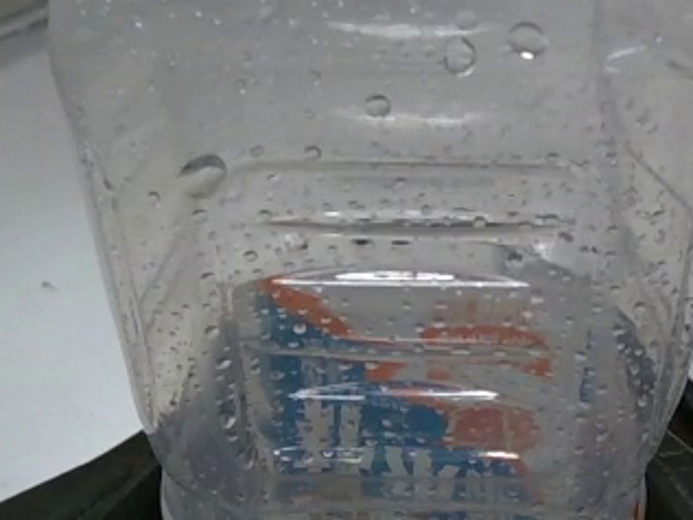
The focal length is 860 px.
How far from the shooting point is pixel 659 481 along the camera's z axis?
0.099 meters

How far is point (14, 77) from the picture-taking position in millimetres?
637

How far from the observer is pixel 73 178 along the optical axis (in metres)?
0.603

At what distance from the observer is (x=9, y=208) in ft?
1.953

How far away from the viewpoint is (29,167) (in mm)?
608

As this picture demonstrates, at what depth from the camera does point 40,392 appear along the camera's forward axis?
544 mm

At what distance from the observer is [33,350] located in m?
0.555

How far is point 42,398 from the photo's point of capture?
1.778 feet
